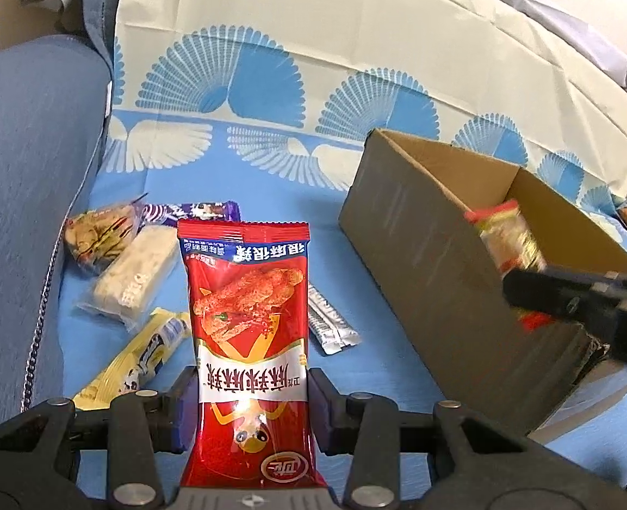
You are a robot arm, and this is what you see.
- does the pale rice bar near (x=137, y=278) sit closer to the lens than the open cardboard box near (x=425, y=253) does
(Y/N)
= Y
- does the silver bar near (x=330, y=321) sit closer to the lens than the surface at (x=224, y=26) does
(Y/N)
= Y
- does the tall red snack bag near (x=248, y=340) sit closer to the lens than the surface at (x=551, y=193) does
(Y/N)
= Y
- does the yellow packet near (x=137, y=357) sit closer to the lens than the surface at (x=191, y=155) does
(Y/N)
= Y
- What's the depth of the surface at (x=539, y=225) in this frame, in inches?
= 20.8
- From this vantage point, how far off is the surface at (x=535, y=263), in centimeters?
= 17.3
